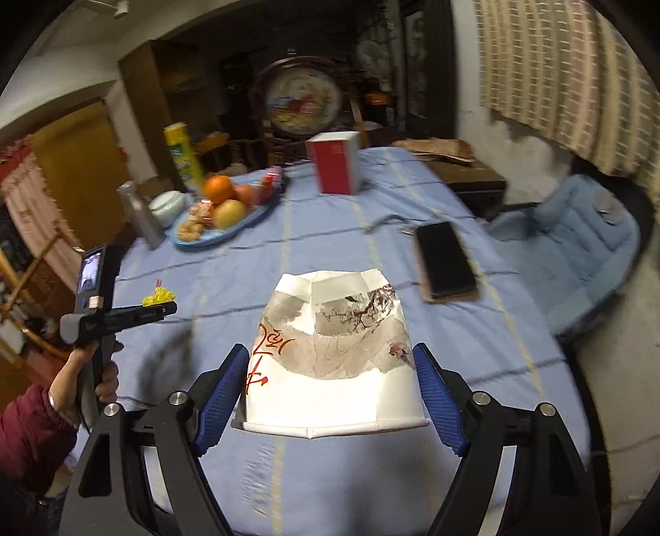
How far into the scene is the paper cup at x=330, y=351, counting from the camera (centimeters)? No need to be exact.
10 centimeters
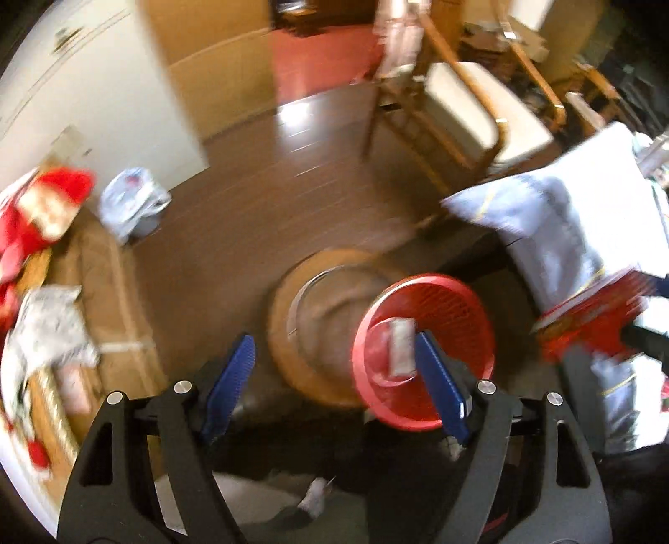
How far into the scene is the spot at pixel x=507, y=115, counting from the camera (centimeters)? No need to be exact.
57 centimeters
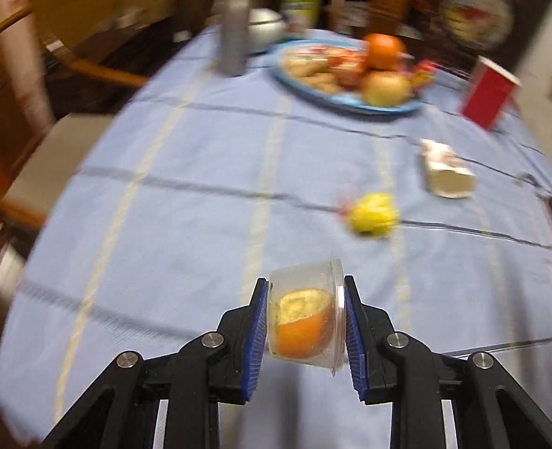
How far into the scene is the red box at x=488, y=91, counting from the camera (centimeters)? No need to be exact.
43 centimeters
